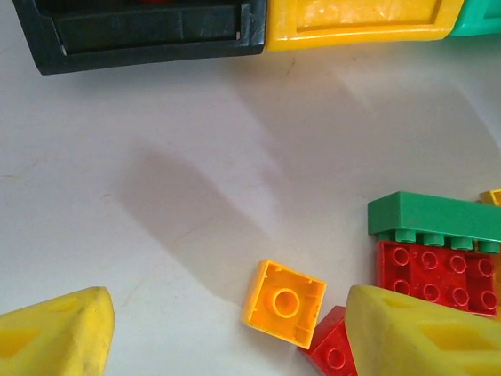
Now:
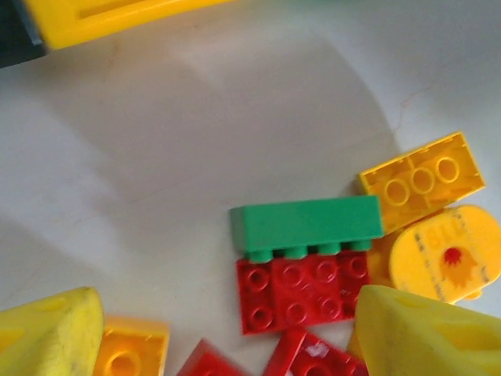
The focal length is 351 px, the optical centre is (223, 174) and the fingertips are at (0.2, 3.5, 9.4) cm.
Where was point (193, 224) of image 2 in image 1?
[339, 207]
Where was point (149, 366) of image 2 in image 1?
[309, 305]
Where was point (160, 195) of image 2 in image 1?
[314, 178]
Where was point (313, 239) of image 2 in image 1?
[453, 231]
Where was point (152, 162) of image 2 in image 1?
[311, 152]
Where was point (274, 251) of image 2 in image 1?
[416, 234]
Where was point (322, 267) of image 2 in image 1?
[455, 259]
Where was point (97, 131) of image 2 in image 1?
[272, 120]
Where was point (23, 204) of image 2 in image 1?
[209, 163]
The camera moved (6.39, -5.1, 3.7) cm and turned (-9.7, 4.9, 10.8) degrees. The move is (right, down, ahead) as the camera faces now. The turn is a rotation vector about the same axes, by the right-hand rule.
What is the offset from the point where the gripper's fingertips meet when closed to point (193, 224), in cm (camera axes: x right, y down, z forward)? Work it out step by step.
In image 1: (339, 207)
Lens distortion: small
With the camera's turn undone = (339, 207) rotated by (9.7, -4.9, -10.8) degrees = (305, 129)
Disparity in x = 305 − 193 = 112 px
Pixels from centre = 305 − 223 = 82 px
Depth = (focal length × move right − pixels from centre × move ahead) ÷ disparity = (351 × 6.39 − 82 × 3.7) ÷ 112 = (2242.89 − 303.4) ÷ 112 = 1939.49 ÷ 112 = 17.3 cm
Right of the camera = (x − centre x) × depth ÷ focal length = (193 − 223) × 17.3 ÷ 351 = -1.5 cm
Down from the camera = (y − centre y) × depth ÷ focal length = (224 − 174) × 17.3 ÷ 351 = 2.5 cm
Offset = (right, down, depth) − fingertips = (-1.5, 2.5, 17.3) − (0.2, 3.5, 9.4) = (-1.7, -1.0, 7.9) cm
Between the fingers? no
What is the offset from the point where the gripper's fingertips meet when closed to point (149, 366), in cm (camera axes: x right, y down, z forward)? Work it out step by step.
In image 1: (309, 305)
Lens distortion: small
With the camera's turn undone = (309, 305) rotated by (9.7, -4.9, -10.8) degrees = (291, 225)
Disparity in x = 291 − 149 = 142 px
Pixels from centre = 291 − 223 = 68 px
Depth = (focal length × move right − pixels from centre × move ahead) ÷ disparity = (351 × 6.39 − 68 × 3.7) ÷ 142 = (2242.89 − 251.6) ÷ 142 = 1991.29 ÷ 142 = 14.0 cm
Right of the camera = (x − centre x) × depth ÷ focal length = (149 − 223) × 14.0 ÷ 351 = -3.0 cm
Down from the camera = (y − centre y) × depth ÷ focal length = (366 − 174) × 14.0 ÷ 351 = 7.7 cm
Offset = (right, down, depth) − fingertips = (-3.0, 7.7, 14.0) − (0.2, 3.5, 9.4) = (-3.2, 4.2, 4.6) cm
Between the fingers? no
